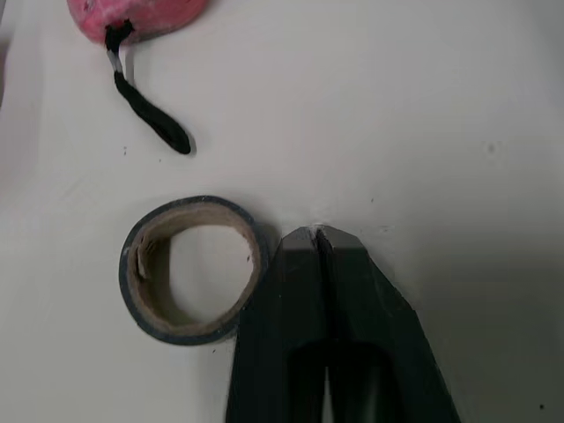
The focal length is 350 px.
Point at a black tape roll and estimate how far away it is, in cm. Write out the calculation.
Pixel: (173, 218)
Endpoints: (153, 335), (224, 200)
Span in the image = sqrt((224 - 153)**2 + (335 - 200)**2) = 153 px
Physical span ~ 4.2 cm
Distance from the camera = focal length * physical span / span in the image = 350 * 4.2 / 153 = 9.6 cm
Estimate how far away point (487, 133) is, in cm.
11.1
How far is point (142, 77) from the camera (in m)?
0.134
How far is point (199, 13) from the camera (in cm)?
14.5
